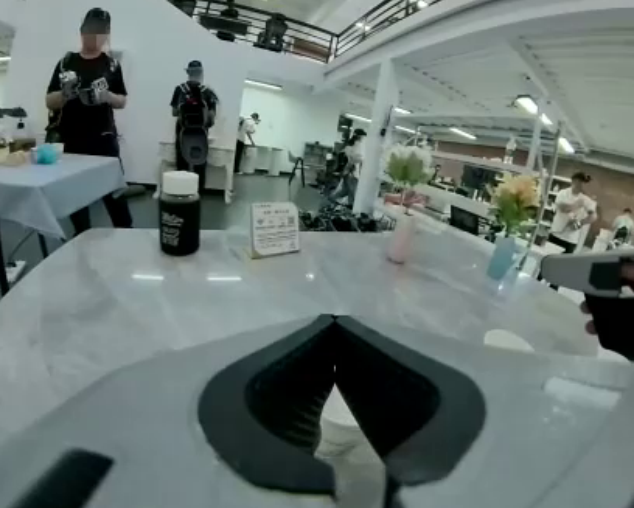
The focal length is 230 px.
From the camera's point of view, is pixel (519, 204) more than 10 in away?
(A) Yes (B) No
A

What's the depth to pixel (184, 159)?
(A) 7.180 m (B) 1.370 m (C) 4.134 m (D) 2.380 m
D

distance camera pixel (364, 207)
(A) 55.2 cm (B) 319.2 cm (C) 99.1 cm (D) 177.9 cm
B

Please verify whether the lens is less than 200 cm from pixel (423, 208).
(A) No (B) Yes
A

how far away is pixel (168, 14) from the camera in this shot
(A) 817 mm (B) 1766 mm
B

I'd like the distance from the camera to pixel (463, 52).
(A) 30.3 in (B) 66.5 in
B

